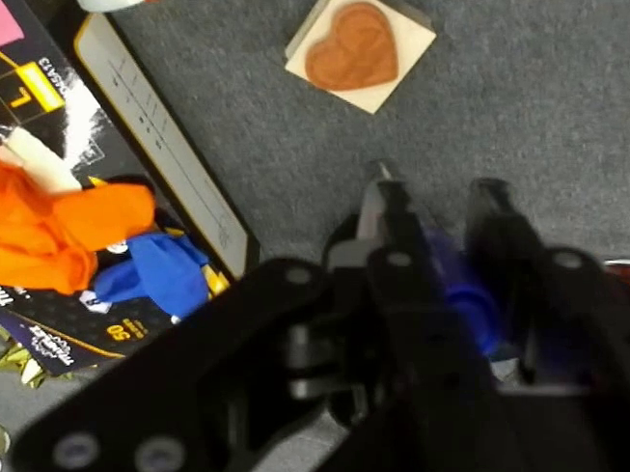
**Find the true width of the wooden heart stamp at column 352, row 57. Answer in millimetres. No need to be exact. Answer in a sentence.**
The width of the wooden heart stamp at column 352, row 57 is 41 millimetres.

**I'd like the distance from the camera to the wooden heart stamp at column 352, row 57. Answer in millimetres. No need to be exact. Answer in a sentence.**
The wooden heart stamp at column 352, row 57 sits 331 millimetres from the camera.

